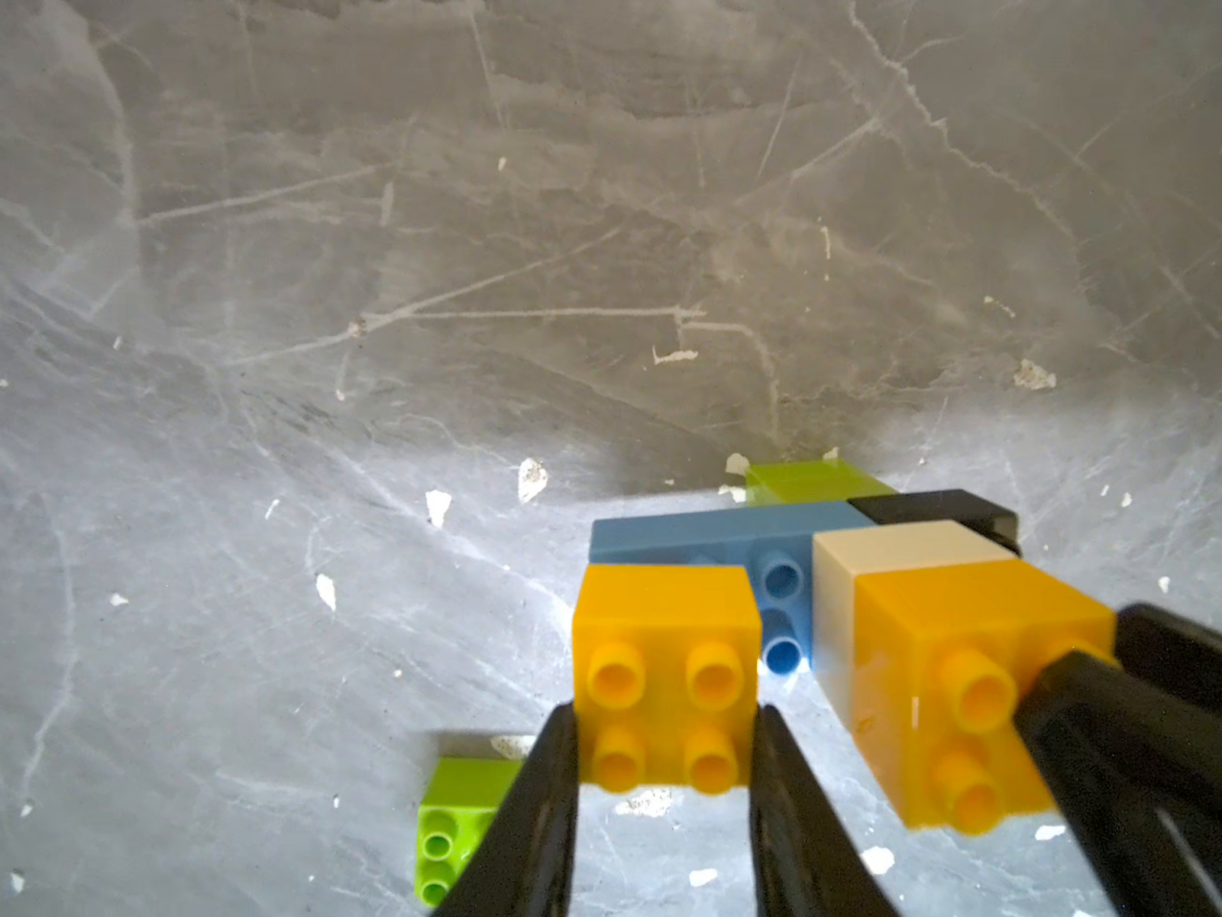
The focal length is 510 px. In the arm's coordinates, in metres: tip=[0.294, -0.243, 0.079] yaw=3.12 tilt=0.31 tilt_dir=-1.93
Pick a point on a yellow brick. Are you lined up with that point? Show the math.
Yellow brick: pixel (668, 625)
Going straight down, the gripper lands at: (655, 735)
Error right in the image ≈ 0.001 m
Error up in the image ≈ 0.025 m
Image right, in the arm's axes = (cos(yaw), sin(yaw)) = (cos(3.12), sin(3.12)) = (-1.000, 0.022)
Image up, in the arm's axes = (-sin(yaw), cos(yaw)) = (-0.022, -1.000)
Move = error right * image right + error up * image up = 0.001 * (-1.000, 0.022) + 0.025 * (-0.022, -1.000) = (-0.002, -0.025) m
New position = tip + move = (0.294, -0.243) + (-0.002, -0.025) = (0.292, -0.268) m
Distance to move = sqrt((-0.002)^2 + (-0.025)^2) = 0.025 m
Lined up (within 0.02 m)? 0.025 >= 0.02, so no
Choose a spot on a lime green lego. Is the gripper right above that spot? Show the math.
Lime green lego: pixel (470, 785)
Going straight down, the gripper lands at: (655, 735)
Error right in the image ≈ -0.054 m
Error up in the image ≈ -0.063 m
Image right, in the arm's axes = (cos(yaw), sin(yaw)) = (cos(3.12), sin(3.12)) = (-1.000, 0.022)
Image up, in the arm's axes = (-sin(yaw), cos(yaw)) = (-0.022, -1.000)
Move = error right * image right + error up * image up = -0.054 * (-1.000, 0.022) + (-0.063) * (-0.022, -1.000) = (0.055, 0.062) m
New position = tip + move = (0.294, -0.243) + (0.055, 0.062) = (0.349, -0.181) m
Distance to move = sqrt(0.055^2 + 0.062^2) = 0.083 m
Lined up (within 0.02 m)? 0.083 >= 0.02, so no
